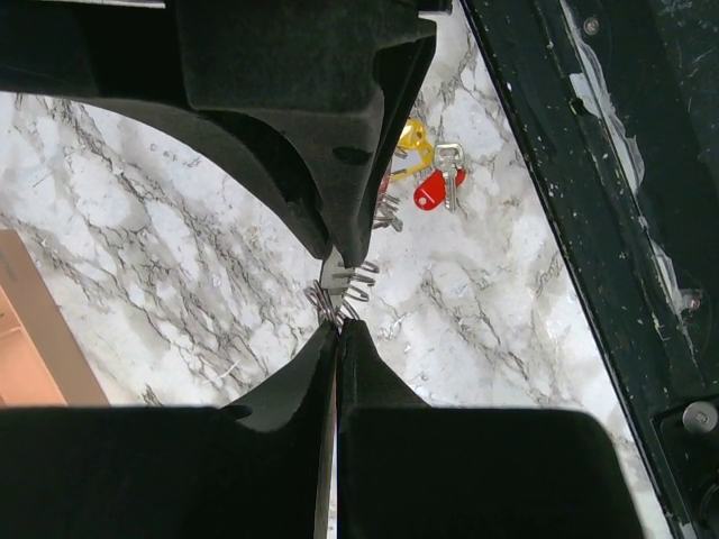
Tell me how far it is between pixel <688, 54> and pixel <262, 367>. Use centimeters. Approx. 42.8 cm
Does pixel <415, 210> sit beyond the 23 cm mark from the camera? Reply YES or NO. YES
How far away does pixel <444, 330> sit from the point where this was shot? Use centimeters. Approx. 37.7 cm
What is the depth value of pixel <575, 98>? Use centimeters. Approx. 34.9 cm
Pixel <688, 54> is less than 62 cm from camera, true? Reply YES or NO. YES
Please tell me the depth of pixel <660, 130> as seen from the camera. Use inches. Approx. 13.7 in
